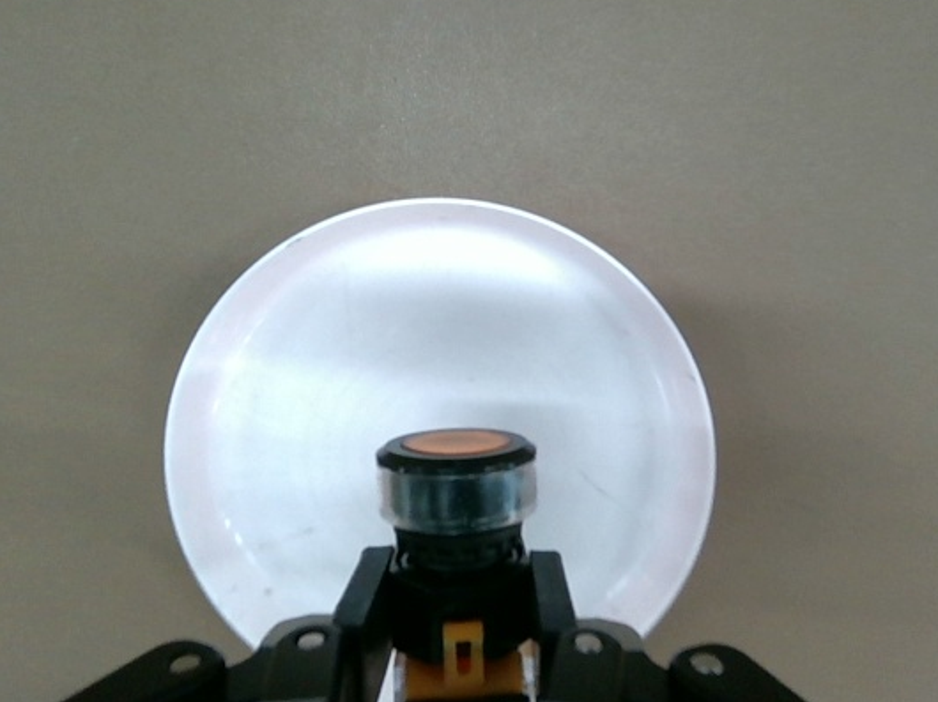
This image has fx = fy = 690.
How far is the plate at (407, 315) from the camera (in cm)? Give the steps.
True size ≈ 17.8 cm
Edges: (167, 427), (708, 410)
Size in pixels = sqrt((708 - 167)^2 + (427 - 410)^2) = 541 px
Depth = focal length * true size / size in pixels = 690 * 17.8 / 541 = 22.7 cm
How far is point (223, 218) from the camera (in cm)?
23.2
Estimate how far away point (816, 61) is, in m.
0.227
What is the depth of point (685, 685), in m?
0.105
